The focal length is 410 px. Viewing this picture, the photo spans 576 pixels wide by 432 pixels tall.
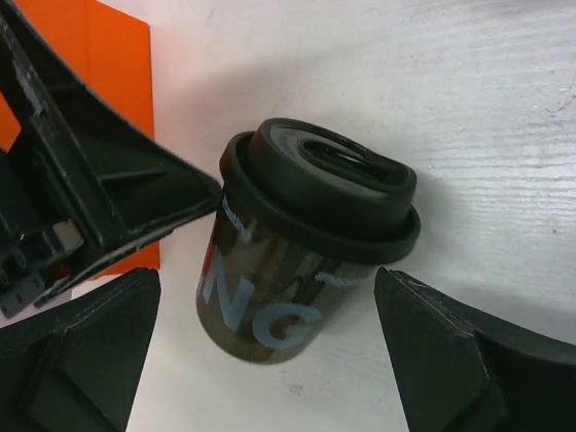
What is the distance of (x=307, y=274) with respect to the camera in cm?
14.9

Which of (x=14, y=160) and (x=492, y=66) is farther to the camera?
(x=492, y=66)

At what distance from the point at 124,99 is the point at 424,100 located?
0.747 feet

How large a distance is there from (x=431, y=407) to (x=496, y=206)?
0.340 ft

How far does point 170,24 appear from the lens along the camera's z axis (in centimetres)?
32.5

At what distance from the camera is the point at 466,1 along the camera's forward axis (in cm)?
18.8

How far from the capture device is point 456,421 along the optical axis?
3.64 inches

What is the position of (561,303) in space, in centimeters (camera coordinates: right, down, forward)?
(10.7, 3.4, 16.2)

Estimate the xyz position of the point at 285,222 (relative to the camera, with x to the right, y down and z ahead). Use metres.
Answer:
(-0.001, 0.002, 0.139)

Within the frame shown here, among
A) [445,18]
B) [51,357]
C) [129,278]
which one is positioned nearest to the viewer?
[51,357]

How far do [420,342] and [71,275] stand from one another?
0.387ft

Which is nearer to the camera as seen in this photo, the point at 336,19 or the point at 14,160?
the point at 14,160

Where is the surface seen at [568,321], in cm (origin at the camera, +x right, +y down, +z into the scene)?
(10.8, 4.1, 16.1)

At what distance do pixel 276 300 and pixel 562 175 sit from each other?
0.406 feet

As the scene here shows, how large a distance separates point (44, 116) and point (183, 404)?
23.9 centimetres

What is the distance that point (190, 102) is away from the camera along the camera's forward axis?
30.4 cm

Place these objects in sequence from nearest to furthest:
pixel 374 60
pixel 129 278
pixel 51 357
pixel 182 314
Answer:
pixel 51 357
pixel 129 278
pixel 374 60
pixel 182 314

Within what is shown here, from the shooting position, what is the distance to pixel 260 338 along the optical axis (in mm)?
175

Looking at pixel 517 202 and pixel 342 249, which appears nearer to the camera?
pixel 342 249

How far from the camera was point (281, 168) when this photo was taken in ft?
0.46

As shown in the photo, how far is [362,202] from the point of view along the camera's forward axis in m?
0.14

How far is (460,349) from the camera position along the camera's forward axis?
90mm

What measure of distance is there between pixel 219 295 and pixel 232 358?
0.364ft
